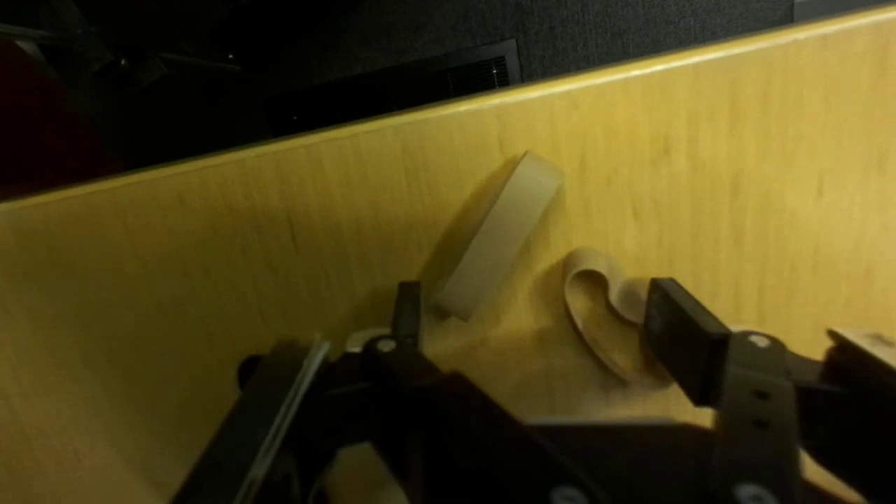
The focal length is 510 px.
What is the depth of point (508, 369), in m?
0.183
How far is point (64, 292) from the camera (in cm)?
17.7
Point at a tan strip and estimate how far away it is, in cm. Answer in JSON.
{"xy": [536, 179], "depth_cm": 15.1}
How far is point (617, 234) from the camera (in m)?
0.165
